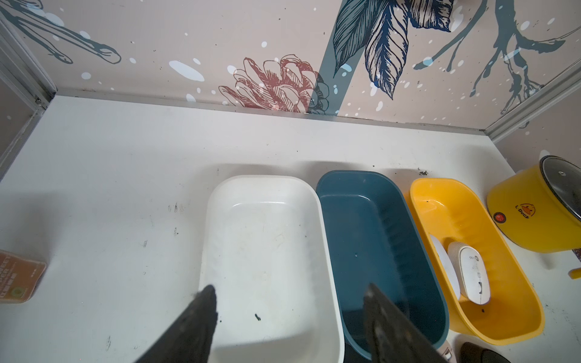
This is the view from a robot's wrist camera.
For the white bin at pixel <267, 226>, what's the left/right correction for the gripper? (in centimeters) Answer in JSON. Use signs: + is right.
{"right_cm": -3.6}

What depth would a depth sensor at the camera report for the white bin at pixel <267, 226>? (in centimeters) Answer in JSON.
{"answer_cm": 34.3}

